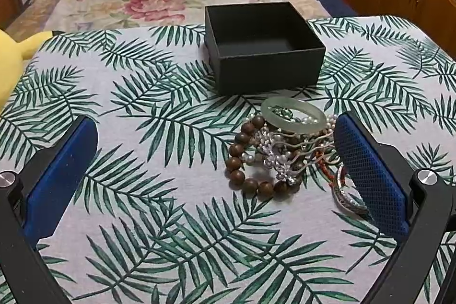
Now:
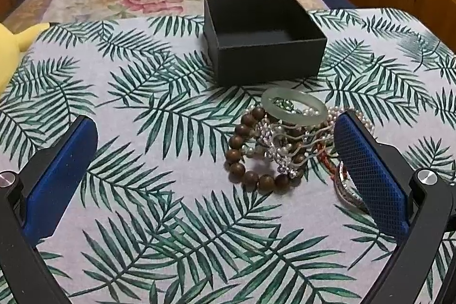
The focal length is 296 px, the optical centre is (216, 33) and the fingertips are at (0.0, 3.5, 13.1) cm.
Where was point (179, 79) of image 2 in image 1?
[180, 88]
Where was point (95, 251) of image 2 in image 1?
[99, 255]
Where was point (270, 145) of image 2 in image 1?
[270, 153]
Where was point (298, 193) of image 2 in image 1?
[297, 199]
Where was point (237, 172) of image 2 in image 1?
[237, 179]
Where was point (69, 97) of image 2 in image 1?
[73, 105]
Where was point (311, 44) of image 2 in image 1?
[310, 53]
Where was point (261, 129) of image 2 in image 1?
[260, 138]
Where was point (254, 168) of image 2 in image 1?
[254, 175]
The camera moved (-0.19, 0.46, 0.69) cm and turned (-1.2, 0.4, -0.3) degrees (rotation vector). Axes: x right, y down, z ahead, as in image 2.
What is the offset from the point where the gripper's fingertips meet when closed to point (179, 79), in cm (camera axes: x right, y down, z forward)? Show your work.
Same point in image 1: (180, 88)
Lens distortion: small
Corrected for the turn = (180, 88) rotated by (1.2, -0.4, 0.3) degrees = (178, 81)
Parallax in y = 81 - 79 = 2 px, too small to triangulate
Estimated depth ≈ 34.7 cm
Right of the camera ≈ -4.5 cm
Down from the camera ≈ 5.4 cm
From the fingertips = (right, down, depth) - fingertips = (-4.5, 5.4, 34.7) - (0.0, 3.5, 13.1) = (-4.5, 1.9, 21.6) cm
Would the fingertips close on that exact spot? no
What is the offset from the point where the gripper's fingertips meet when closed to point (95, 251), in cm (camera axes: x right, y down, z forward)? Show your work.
Same point in image 1: (99, 255)
Lens distortion: too large to triangulate
Estimated depth ≈ 16.7 cm
Right of the camera ≈ -9.3 cm
Down from the camera ≈ 16.7 cm
From the fingertips = (right, down, depth) - fingertips = (-9.3, 16.7, 16.7) - (0.0, 3.5, 13.1) = (-9.3, 13.2, 3.6) cm
Would the fingertips close on that exact spot? no
